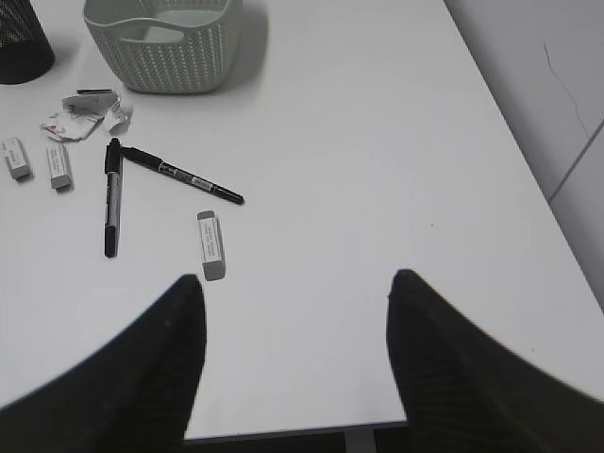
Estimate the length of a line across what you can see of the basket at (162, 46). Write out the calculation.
Real size ≈ 14.1 cm
Edge pixels: (98, 46), (236, 46)
Size in pixels = 236 - 98 = 138 px
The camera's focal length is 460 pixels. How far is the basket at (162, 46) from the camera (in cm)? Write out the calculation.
Distance from the camera = focal length · real size / size in pixels = 460 · 14.1 / 138 = 47.0 cm
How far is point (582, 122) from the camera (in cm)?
41.8
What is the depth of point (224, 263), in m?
0.387
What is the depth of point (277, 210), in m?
0.425
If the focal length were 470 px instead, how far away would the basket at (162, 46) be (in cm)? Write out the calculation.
Distance from the camera = focal length · real size / size in pixels = 470 · 14.1 / 138 = 48.0 cm
